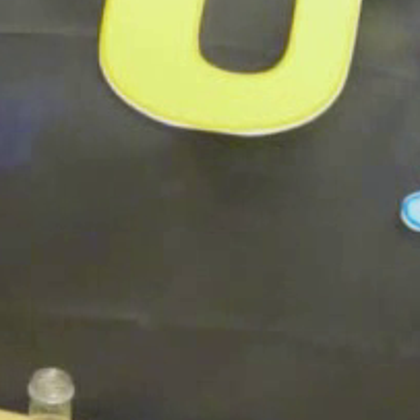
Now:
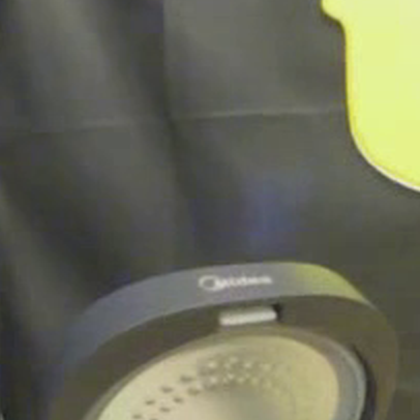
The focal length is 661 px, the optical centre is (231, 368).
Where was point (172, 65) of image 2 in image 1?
out of view
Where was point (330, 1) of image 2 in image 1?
out of view
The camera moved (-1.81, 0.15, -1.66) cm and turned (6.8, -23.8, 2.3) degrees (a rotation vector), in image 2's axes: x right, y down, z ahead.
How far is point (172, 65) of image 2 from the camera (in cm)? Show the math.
Match in image 1: out of view, so can't triangulate
Depth by eye ≈ 83.3 cm
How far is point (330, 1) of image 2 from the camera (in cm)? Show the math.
Match in image 1: out of view, so can't triangulate
Depth by eye ≈ 71.8 cm
